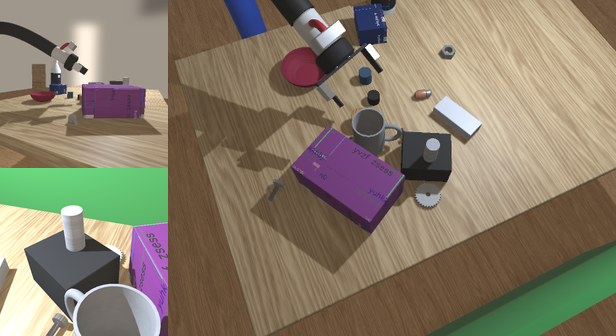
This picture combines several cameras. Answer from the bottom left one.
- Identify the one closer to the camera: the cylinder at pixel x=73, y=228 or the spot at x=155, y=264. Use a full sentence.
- When the cylinder at pixel x=73, y=228 and the spot at x=155, y=264 are compared by distance to the camera, the closer is the spot at x=155, y=264.
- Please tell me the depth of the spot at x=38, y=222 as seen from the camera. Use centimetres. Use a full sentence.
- The estimated depth of the spot at x=38, y=222 from the camera is 47.0 centimetres.
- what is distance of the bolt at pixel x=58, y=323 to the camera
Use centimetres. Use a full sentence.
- The depth of the bolt at pixel x=58, y=323 is 25.6 centimetres.
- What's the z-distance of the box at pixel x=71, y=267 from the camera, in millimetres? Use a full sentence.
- Seen from the camera, the box at pixel x=71, y=267 lies at a depth of 257 millimetres.
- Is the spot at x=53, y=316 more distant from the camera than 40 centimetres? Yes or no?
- no
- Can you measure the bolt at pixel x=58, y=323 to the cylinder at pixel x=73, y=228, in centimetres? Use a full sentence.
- The straight-line distance between the bolt at pixel x=58, y=323 and the cylinder at pixel x=73, y=228 is 11.9 centimetres.
